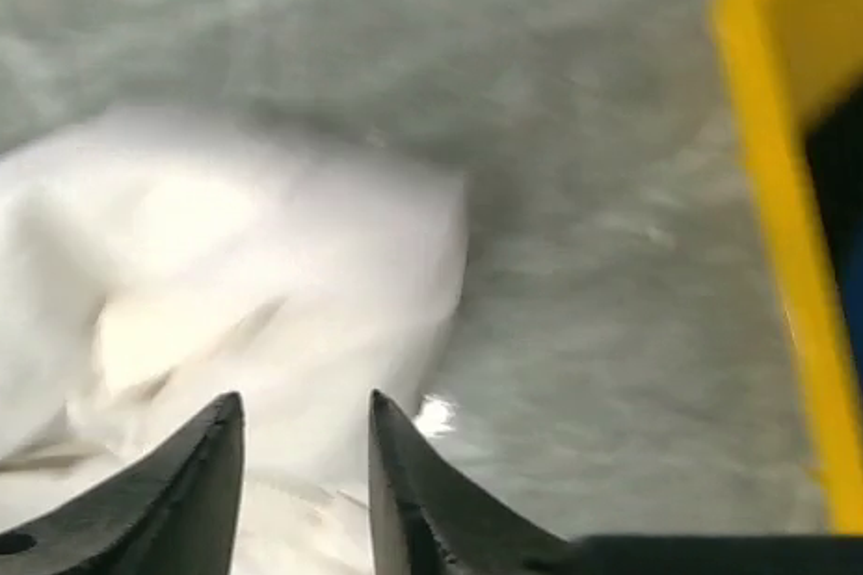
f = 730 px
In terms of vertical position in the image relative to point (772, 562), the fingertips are further up.
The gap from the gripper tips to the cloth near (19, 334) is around 0.197m.
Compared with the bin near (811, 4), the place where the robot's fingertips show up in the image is lower.
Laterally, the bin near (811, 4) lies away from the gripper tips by 0.171m right.
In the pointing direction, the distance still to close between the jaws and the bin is 0.164m.
